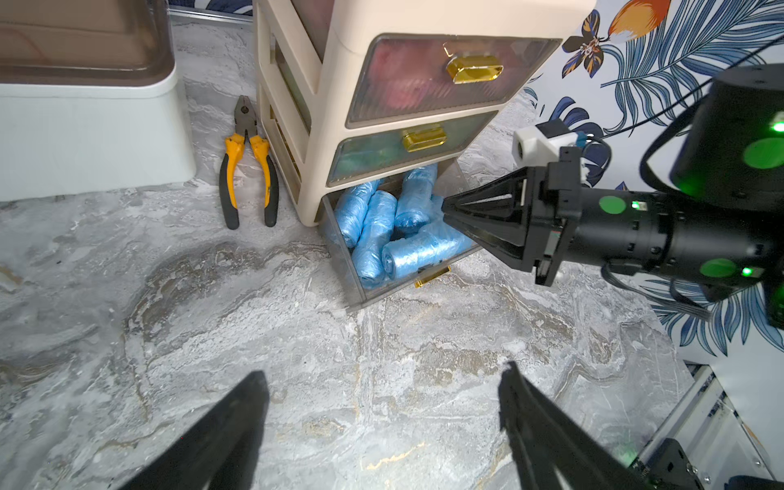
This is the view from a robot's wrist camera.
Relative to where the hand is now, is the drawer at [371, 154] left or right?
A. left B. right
A
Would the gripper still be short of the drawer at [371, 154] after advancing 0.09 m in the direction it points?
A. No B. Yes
B
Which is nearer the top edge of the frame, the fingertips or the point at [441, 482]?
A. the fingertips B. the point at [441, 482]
A
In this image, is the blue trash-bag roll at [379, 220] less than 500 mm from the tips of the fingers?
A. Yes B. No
A
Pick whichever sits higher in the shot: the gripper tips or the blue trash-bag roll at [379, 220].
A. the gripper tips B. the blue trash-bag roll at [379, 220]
B
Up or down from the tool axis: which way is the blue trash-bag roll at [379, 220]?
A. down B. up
A
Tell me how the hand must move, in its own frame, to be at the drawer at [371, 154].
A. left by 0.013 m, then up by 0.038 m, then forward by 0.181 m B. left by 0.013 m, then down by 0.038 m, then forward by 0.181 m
A
